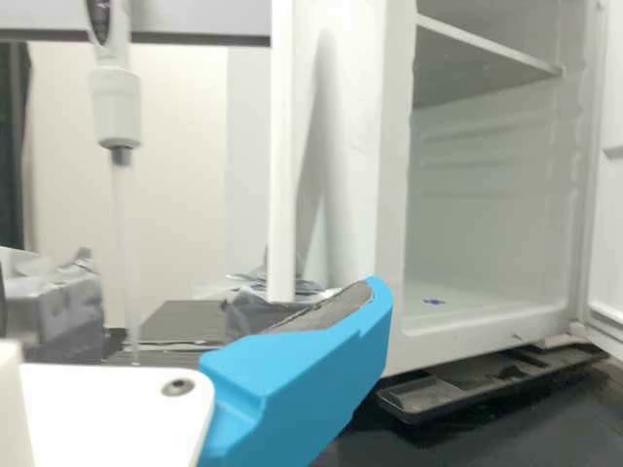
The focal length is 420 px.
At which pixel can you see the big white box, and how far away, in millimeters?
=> x=488, y=213, 607 millimeters
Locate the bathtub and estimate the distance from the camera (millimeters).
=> The camera can't see the bathtub from here.
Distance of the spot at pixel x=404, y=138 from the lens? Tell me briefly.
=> From the viewpoint of this photo, the spot at pixel x=404, y=138 is 352 millimeters away.
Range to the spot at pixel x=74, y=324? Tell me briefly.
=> Measured from the camera, the spot at pixel x=74, y=324 is 383 millimeters away.
